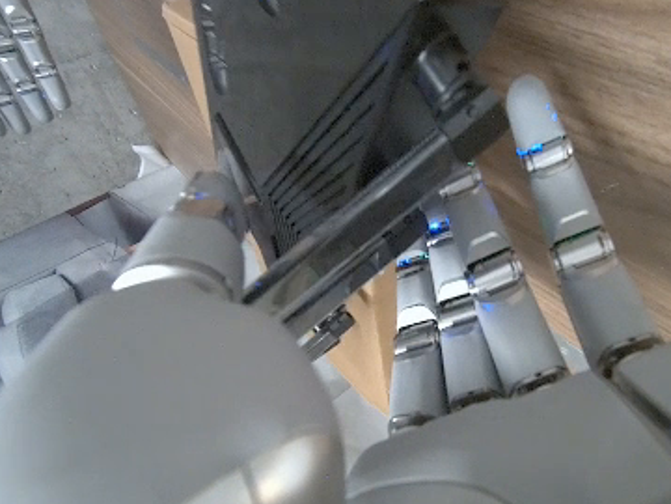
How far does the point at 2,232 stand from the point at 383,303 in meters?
1.016

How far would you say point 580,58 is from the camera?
0.148 m

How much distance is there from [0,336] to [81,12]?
23.33 inches

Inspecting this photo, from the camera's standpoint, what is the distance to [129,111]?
3.453 ft

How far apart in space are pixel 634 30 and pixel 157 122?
896 mm

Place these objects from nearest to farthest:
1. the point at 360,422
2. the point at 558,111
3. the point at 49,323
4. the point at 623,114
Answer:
the point at 623,114, the point at 558,111, the point at 360,422, the point at 49,323

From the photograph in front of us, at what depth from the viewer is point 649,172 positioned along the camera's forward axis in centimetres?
14.2

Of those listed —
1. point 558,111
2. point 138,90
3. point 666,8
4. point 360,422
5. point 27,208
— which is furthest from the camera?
point 27,208

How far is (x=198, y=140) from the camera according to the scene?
0.721 meters

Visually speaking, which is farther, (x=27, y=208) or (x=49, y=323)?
(x=27, y=208)

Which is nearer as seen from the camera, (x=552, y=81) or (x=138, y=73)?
(x=552, y=81)

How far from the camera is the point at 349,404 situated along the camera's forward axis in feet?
1.692

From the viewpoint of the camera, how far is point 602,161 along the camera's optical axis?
15.6 cm

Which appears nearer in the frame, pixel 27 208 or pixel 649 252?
pixel 649 252

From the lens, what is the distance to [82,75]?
99.9 centimetres

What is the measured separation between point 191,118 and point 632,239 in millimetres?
639

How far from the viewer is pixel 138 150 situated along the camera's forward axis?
109.0cm

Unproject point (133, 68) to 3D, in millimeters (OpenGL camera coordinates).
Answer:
(-328, 280, -812)

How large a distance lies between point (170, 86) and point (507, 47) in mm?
610

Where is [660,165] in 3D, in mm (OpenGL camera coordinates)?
(120, 30, -137)

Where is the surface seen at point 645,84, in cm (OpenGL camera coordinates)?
(10.8, 5.3, -13.2)

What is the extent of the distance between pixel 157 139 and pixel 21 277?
14.06 inches

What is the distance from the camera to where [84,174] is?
1.053 m
